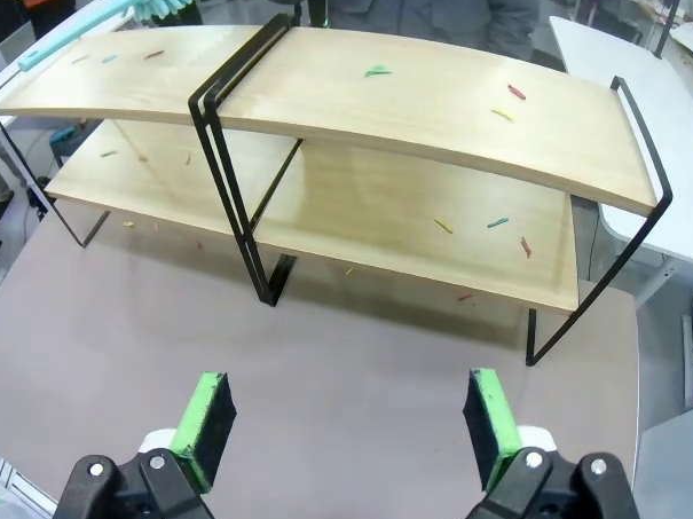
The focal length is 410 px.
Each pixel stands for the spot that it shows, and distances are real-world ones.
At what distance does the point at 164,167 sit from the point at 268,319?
0.911 ft

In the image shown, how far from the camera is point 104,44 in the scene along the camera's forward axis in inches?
18.68

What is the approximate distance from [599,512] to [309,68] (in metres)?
0.406

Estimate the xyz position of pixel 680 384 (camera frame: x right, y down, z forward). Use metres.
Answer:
(1.254, 0.456, 1.130)

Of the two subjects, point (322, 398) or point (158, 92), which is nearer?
point (158, 92)

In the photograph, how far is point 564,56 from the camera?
3.671ft

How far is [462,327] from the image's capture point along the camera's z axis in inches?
23.24

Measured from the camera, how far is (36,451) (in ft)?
1.538

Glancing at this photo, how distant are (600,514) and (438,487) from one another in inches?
18.54

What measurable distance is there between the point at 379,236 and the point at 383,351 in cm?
18.0

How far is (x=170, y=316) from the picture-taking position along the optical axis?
0.607m

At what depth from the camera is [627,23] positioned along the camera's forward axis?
1.789 m

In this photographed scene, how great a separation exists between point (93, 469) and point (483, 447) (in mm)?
103

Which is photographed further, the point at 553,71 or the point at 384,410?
the point at 384,410

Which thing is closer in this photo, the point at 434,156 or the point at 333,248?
the point at 434,156

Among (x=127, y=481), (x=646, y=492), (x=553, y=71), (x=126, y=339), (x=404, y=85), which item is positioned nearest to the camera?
(x=127, y=481)

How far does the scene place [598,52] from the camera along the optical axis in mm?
1172

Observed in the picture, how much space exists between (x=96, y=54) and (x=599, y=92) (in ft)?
2.113

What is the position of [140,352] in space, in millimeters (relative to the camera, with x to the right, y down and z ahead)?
(-318, 142, 573)

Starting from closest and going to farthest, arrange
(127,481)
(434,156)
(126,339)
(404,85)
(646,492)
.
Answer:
(127,481), (434,156), (404,85), (126,339), (646,492)

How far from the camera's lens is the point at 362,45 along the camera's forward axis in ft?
1.325

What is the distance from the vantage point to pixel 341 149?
0.578 m

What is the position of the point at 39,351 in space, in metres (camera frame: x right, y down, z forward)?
(-0.535, 0.156, 0.568)
